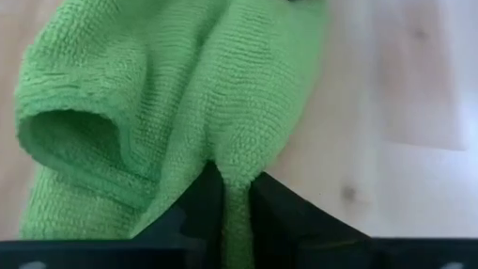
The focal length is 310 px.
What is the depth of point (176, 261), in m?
0.035
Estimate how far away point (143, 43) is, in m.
0.118
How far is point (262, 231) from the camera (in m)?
0.083
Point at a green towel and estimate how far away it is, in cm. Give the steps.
Pixel: (238, 157)
Edge pixels: (23, 58), (290, 129)
Size in pixels = sqrt((290 - 23)^2 + (129 - 58)^2) = 276 px
Real size ≈ 9.1 cm
Distance = focal length * real size / size in pixels = 310 * 9.1 / 276 = 10.2 cm
